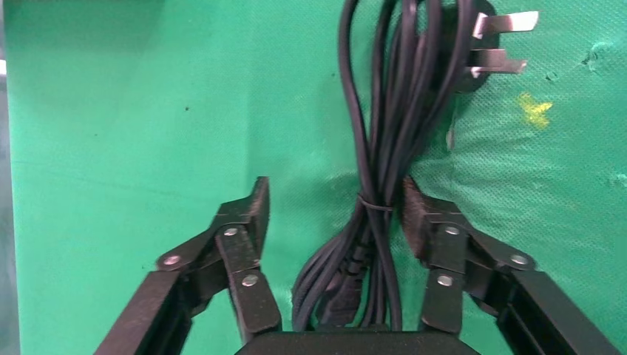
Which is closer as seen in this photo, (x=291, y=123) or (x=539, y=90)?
(x=539, y=90)

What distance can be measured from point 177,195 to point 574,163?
0.226m

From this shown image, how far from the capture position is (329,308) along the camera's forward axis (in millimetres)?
173

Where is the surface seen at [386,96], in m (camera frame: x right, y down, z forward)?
(0.033, -0.039, 0.149)

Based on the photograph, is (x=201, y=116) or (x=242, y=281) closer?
(x=242, y=281)

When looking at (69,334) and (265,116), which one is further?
(69,334)

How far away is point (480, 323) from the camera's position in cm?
15.9

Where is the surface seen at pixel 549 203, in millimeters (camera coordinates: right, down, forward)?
(101, 10, 137)

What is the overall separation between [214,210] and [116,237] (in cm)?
11.0

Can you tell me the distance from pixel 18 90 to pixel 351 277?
338 millimetres

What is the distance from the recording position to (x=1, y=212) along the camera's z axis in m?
0.323

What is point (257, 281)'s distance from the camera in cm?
9.3

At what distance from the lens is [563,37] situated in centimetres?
12.7

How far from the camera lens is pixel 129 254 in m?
0.258

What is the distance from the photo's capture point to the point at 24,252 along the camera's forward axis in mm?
320

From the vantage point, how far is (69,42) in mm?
253

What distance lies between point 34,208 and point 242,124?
255 millimetres
